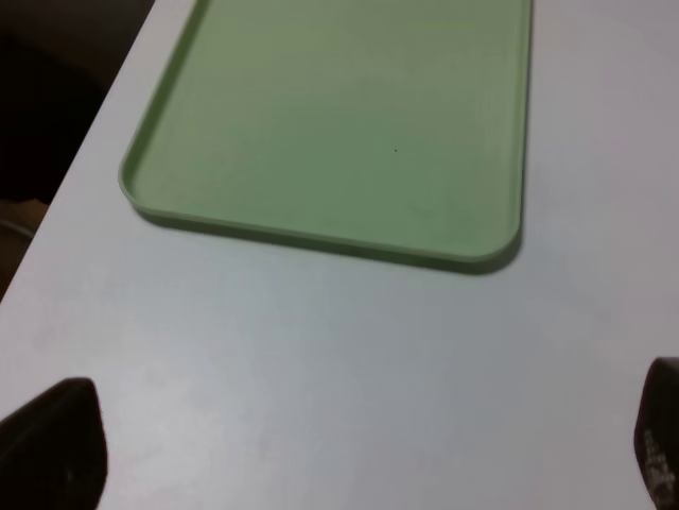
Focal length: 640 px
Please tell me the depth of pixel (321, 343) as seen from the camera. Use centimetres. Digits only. 34.4
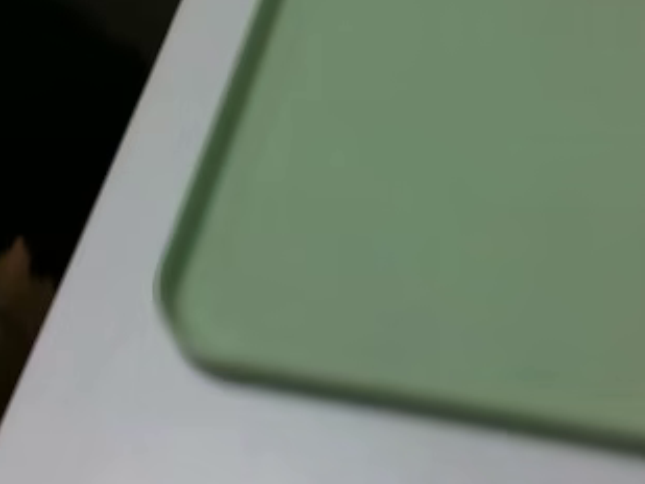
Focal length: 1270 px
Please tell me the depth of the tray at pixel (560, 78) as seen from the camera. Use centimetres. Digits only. 44.8
